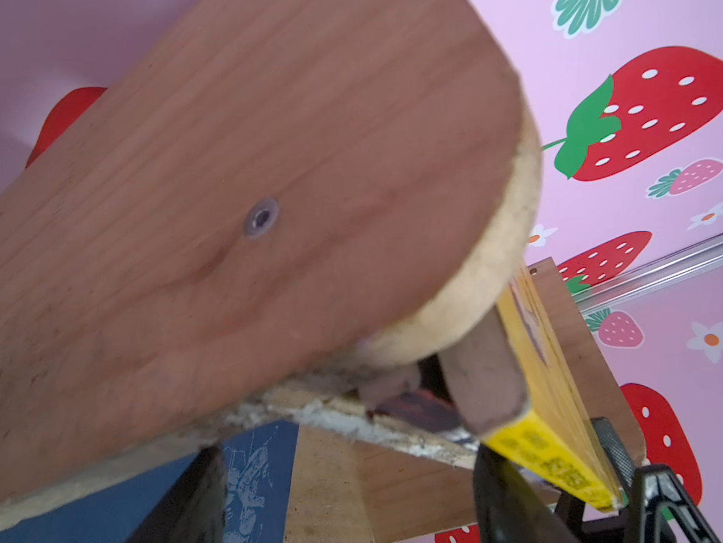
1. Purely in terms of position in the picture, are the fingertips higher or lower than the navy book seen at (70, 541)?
higher
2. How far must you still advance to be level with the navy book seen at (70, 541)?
around 1.7 in
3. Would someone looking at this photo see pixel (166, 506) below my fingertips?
yes
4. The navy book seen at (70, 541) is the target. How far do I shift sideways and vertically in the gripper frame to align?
4.8 in to the left, 4.2 in down
